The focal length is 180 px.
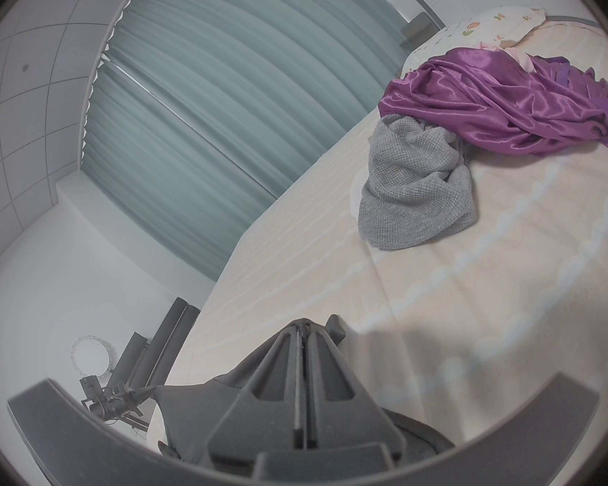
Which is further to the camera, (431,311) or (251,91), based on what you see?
(251,91)

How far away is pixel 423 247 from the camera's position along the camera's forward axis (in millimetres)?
180

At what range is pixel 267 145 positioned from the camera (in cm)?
133.1

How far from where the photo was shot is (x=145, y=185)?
160.8 cm

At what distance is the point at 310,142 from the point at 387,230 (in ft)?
4.298

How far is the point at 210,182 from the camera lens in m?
1.581

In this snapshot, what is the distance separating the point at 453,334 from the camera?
0.364 feet

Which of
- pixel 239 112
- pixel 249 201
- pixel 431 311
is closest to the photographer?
pixel 431 311

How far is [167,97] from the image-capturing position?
1.068 m

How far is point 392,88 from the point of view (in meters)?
0.185

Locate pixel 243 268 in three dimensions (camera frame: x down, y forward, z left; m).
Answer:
(0.103, 0.702, 0.238)

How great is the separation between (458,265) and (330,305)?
0.515 feet

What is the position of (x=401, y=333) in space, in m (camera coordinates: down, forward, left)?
(0.081, 0.146, -0.087)

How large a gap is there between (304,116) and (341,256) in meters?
1.298

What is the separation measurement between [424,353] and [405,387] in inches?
1.21

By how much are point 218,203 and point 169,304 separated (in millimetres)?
1420

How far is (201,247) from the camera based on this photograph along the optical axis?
7.061 ft

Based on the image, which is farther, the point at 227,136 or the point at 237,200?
the point at 237,200

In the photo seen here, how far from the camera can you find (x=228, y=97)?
1108 millimetres

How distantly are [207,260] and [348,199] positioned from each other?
2.367 m

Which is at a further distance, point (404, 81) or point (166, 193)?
point (166, 193)

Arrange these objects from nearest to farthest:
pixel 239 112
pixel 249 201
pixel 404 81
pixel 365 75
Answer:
pixel 404 81
pixel 365 75
pixel 239 112
pixel 249 201

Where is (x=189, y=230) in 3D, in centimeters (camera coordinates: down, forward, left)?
(-13.9, 198.7, 137.8)
